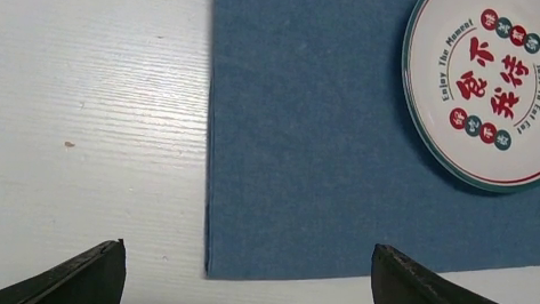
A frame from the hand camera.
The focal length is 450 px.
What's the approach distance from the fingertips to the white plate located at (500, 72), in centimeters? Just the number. 25.9
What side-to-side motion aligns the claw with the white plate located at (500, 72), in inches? right by 8.5
